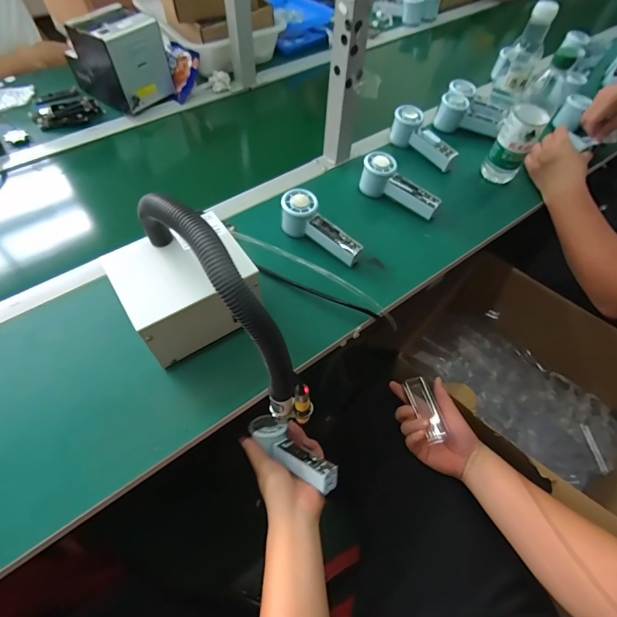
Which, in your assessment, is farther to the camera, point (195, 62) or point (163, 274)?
point (195, 62)

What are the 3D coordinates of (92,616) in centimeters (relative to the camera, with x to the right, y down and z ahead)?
(-28.8, 41.2, 51.1)

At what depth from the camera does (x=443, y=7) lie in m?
1.343

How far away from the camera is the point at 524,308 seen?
92.6 centimetres

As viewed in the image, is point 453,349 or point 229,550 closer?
point 229,550

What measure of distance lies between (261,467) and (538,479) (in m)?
0.453

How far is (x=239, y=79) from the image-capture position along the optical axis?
902mm

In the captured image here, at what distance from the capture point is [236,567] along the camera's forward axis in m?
0.609

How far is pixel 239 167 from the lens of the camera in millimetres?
1108

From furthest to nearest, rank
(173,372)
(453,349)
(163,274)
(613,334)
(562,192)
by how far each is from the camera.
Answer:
(453,349)
(613,334)
(562,192)
(173,372)
(163,274)

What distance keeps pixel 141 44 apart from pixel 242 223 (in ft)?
1.458

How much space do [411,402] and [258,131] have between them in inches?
33.11

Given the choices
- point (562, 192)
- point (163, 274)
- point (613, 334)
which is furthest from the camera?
point (613, 334)

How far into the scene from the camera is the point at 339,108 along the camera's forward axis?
66.9 centimetres

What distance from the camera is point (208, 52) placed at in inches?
33.91

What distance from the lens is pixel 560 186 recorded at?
703 millimetres

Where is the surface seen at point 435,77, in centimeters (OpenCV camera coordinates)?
(47.3, -85.9, 142.1)

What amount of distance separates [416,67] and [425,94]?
0.108 m

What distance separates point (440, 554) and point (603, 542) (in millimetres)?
202

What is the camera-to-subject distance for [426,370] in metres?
0.949

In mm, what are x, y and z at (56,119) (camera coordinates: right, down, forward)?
(-526, -396, 799)

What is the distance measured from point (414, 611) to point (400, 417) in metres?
0.249
